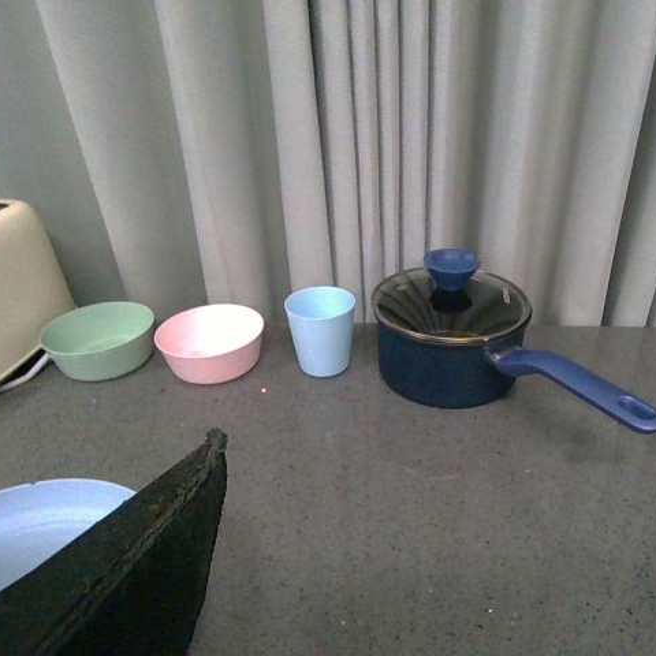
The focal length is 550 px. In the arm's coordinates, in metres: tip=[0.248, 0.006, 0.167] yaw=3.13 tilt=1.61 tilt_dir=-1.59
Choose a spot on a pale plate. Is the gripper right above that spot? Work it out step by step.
Pale plate: pixel (17, 525)
Where the gripper would land: below the image
Error right in the image ≈ -0.304 m
Error up in the image ≈ 0.212 m
Image right, in the arm's axes = (cos(yaw), sin(yaw)) = (cos(3.13), sin(3.13)) = (-1.000, 0.012)
Image up, in the arm's axes = (-sin(yaw), cos(yaw)) = (-0.012, -1.000)
Move = error right * image right + error up * image up = -0.304 * (-1.000, 0.012) + 0.212 * (-0.012, -1.000) = (0.301, -0.216) m
New position = tip + move = (0.248, 0.006) + (0.301, -0.216) = (0.549, -0.210) m
Length of the move = sqrt(0.301^2 + (-0.216)^2) = 0.370 m
Lined up (within 0.02 m)? 0.370 >= 0.02, so no
